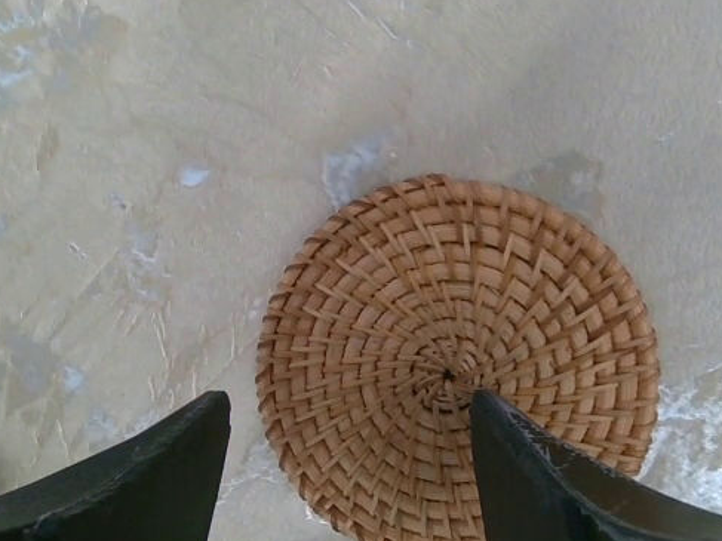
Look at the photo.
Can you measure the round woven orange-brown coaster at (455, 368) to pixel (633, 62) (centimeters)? A straight line from the round woven orange-brown coaster at (455, 368) to pixel (633, 62) would be 8.9 cm long.
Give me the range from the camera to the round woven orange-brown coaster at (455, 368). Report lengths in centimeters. The z-distance from the camera to the round woven orange-brown coaster at (455, 368) is 15.2 cm.
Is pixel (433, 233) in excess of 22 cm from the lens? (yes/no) No.
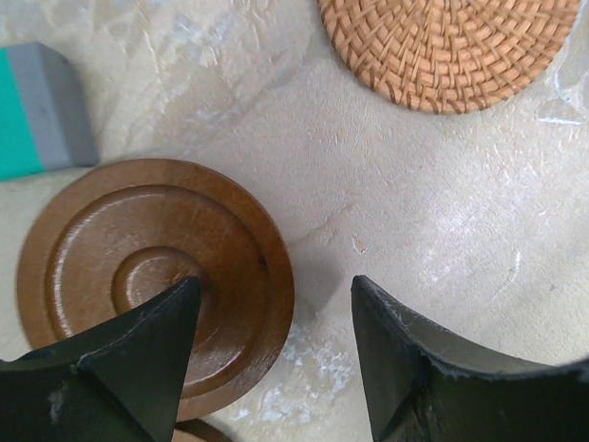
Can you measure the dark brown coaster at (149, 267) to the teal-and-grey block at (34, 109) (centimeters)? A straight line from the dark brown coaster at (149, 267) to the teal-and-grey block at (34, 109) would be 6.9 cm long.
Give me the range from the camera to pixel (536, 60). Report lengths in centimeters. The z-distance from the camera to pixel (536, 60) is 15.0 cm.
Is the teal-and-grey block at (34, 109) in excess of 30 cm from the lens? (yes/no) No.
